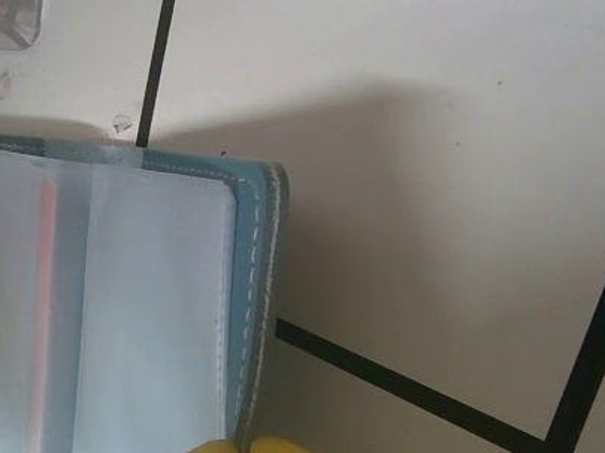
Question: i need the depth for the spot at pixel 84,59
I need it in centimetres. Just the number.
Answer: 14.6

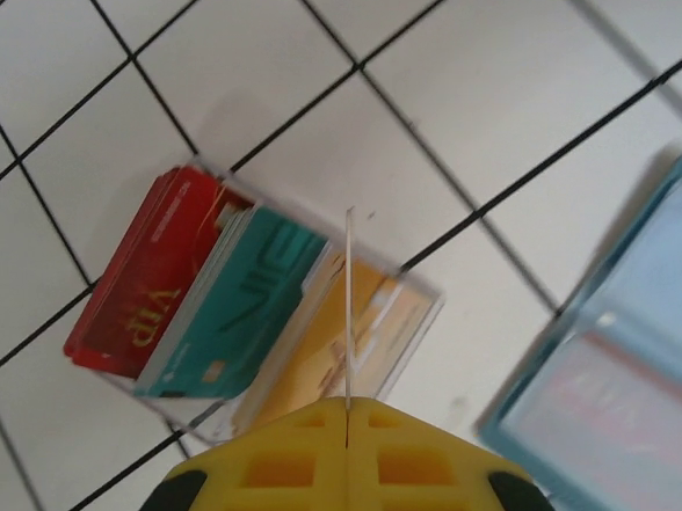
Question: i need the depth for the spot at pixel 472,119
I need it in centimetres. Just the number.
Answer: 22.5

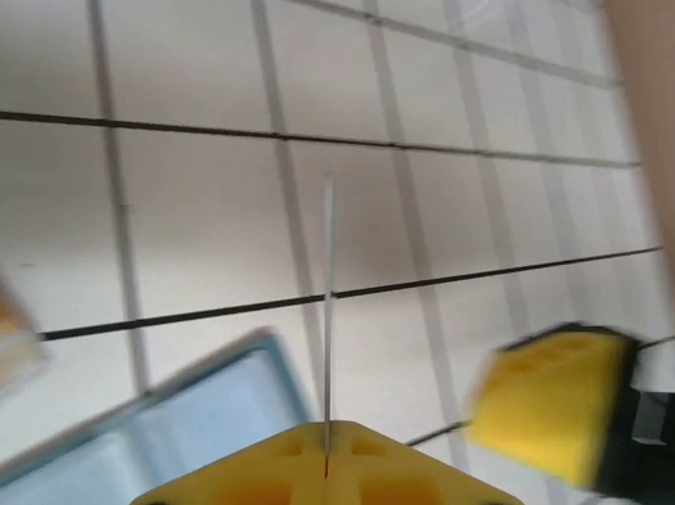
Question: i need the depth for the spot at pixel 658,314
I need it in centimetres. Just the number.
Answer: 57.1

